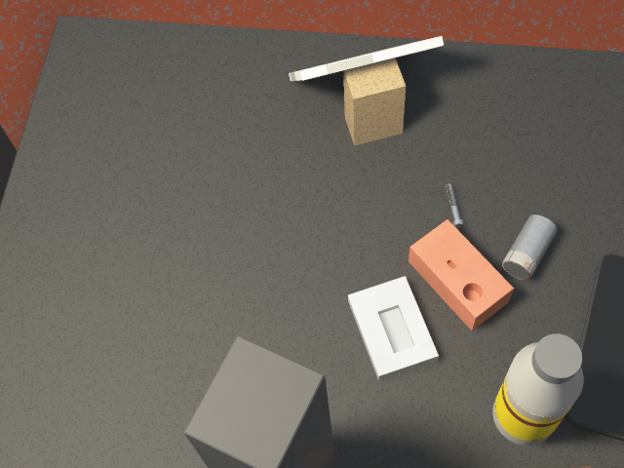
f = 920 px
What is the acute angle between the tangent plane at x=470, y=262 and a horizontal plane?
0°
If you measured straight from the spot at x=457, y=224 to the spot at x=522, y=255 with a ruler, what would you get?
6.4 cm
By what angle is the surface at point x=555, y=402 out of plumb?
23°
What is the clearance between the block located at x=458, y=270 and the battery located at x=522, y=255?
1.4 cm
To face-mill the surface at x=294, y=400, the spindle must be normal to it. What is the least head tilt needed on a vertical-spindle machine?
0°
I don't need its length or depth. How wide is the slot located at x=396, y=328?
1.8 cm
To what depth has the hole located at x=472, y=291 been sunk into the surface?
1.5 cm
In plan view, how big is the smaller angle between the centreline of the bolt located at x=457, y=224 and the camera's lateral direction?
82°
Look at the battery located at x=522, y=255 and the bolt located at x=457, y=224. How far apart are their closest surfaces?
4.5 cm
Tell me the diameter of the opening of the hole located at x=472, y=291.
1.6 cm
